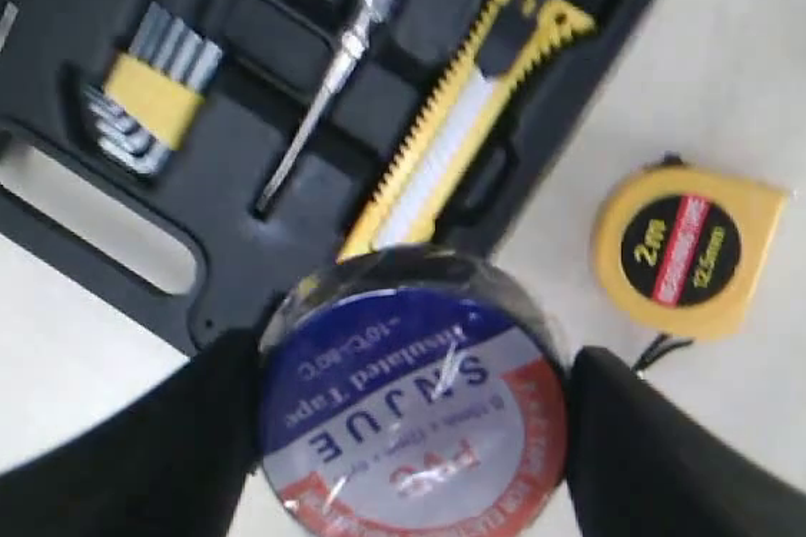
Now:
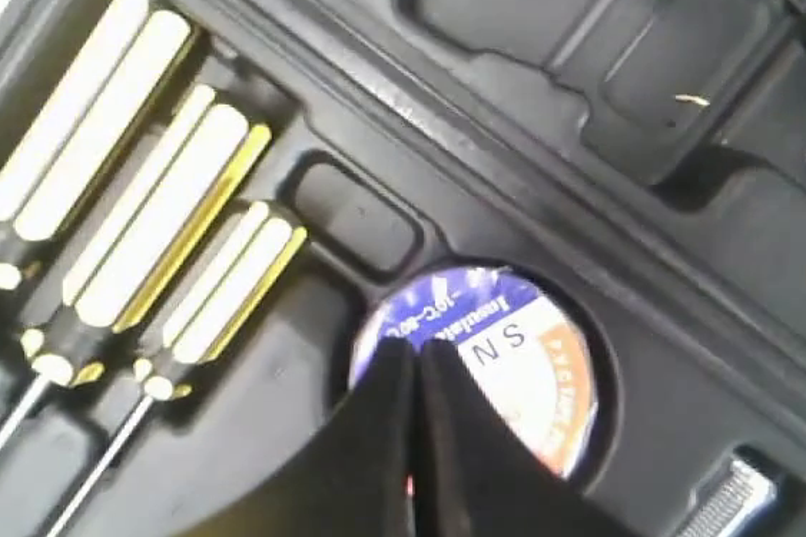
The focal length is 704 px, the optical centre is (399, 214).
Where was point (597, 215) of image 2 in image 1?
out of view
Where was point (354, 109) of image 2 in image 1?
out of view
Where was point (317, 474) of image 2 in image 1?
on the gripper
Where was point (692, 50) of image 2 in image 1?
out of view
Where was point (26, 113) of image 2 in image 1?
out of view
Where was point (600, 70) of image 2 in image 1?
out of view
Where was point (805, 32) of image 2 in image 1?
out of view
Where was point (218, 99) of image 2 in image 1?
out of view
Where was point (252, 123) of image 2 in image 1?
out of view
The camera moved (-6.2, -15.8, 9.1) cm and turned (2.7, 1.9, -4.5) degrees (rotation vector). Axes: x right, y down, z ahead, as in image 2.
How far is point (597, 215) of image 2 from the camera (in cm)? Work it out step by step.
In image 1: out of view, so can't triangulate
Depth by eye ≈ 14.8 cm
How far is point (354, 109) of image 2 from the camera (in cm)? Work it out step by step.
In image 1: out of view, so can't triangulate
Depth by eye ≈ 15.2 cm
